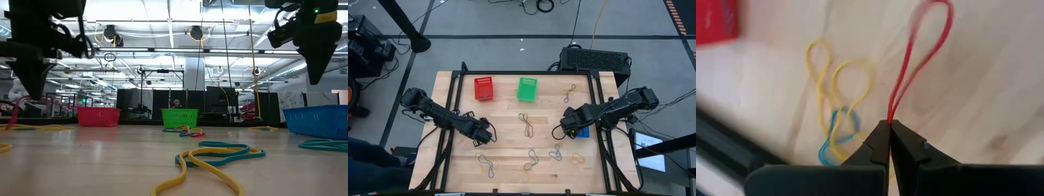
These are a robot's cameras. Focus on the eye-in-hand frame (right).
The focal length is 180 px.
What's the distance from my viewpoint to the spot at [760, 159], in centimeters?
22.9 cm
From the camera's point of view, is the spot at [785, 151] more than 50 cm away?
no
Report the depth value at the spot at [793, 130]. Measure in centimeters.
21.6 cm
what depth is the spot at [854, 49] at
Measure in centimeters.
16.2 cm
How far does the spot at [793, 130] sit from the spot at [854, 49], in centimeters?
12.8 cm
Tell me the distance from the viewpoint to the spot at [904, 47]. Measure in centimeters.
14.9 cm
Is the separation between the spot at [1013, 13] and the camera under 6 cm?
no
